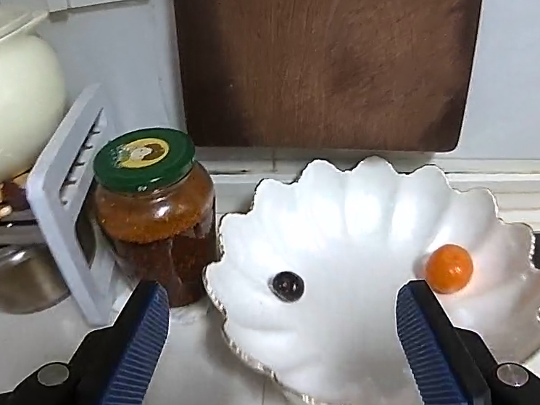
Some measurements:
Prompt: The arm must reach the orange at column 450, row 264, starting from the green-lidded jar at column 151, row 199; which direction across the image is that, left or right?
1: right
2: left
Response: 1

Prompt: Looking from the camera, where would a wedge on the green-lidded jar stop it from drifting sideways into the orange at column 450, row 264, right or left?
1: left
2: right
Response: 2

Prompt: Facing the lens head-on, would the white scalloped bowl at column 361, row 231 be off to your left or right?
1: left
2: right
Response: 1

